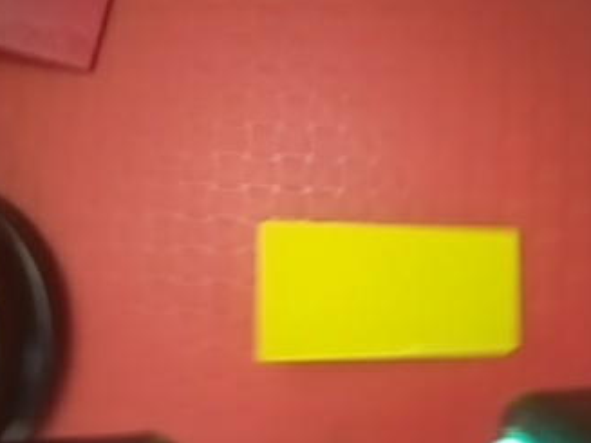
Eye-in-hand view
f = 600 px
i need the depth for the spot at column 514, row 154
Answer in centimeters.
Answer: 16.3 cm.
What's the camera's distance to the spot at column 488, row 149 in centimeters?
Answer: 16.4 cm.
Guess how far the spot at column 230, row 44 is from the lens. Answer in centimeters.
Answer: 17.6 cm.
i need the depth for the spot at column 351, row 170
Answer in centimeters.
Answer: 16.8 cm.
